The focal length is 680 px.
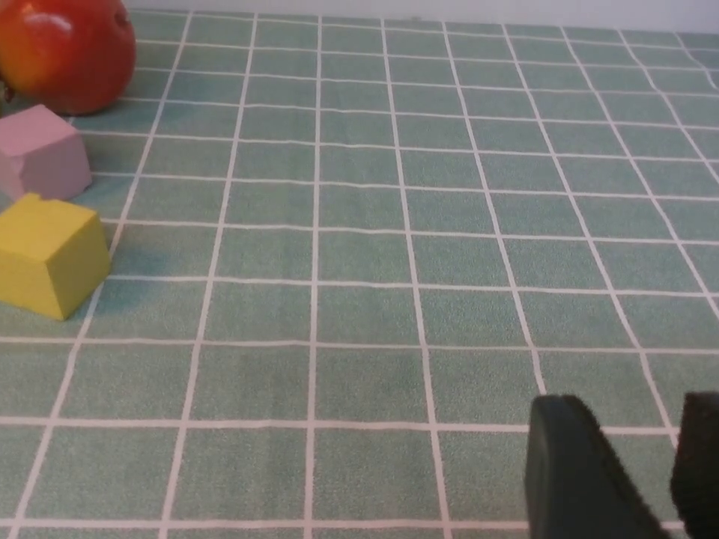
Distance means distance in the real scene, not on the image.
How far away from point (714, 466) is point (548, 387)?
0.583 feet

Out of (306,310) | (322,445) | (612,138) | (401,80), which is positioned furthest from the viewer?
(401,80)

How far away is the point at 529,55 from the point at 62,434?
412 mm

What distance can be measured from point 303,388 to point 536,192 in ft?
0.61

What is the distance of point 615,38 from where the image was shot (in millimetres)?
538

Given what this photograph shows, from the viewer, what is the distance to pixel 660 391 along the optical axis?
283 mm

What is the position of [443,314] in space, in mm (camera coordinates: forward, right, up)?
(308, 38, -21)

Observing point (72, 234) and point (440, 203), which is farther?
point (440, 203)

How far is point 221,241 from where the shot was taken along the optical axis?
13.14 inches

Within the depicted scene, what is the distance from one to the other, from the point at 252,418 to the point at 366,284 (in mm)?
89

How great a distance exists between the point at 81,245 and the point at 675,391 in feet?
0.84

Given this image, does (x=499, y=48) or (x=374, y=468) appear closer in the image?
(x=374, y=468)

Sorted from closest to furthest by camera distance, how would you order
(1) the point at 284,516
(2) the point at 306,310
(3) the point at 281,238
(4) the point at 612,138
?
(1) the point at 284,516 → (2) the point at 306,310 → (3) the point at 281,238 → (4) the point at 612,138

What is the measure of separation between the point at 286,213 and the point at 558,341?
0.490ft

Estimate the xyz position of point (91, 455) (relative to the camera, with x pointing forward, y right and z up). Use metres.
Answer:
(0.244, -0.096, -0.067)

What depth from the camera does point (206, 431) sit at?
0.25m

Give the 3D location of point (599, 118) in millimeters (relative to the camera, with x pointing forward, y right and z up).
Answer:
(447, 157, 99)

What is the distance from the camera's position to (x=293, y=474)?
0.24 m

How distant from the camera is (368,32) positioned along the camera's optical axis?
0.52 meters

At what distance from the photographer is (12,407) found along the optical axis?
0.842ft

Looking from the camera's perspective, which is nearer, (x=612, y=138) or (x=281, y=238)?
(x=281, y=238)

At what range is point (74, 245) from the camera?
281mm

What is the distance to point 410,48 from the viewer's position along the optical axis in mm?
503
